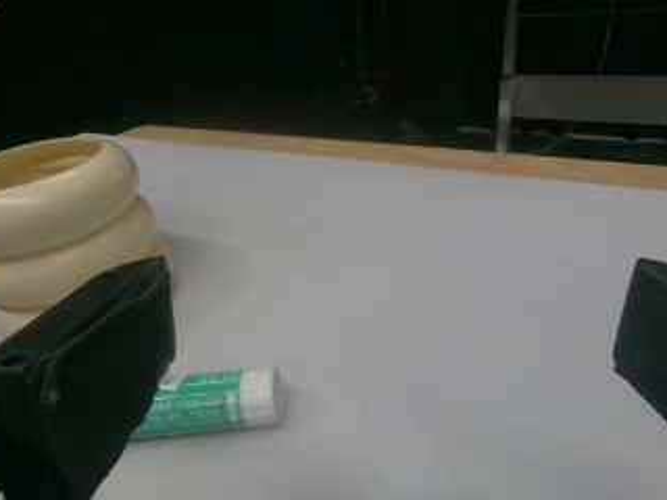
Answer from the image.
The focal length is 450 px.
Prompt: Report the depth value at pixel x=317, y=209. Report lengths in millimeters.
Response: That's 377 mm.

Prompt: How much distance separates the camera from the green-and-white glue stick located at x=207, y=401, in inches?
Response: That's 7.7 in.

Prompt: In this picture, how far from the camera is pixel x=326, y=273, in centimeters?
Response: 29.8 cm or so.

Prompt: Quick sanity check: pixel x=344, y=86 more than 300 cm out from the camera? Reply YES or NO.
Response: NO

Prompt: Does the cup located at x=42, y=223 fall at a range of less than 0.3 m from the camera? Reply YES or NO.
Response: YES

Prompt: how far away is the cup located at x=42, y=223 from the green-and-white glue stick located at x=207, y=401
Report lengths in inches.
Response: It comes to 4.6 in.

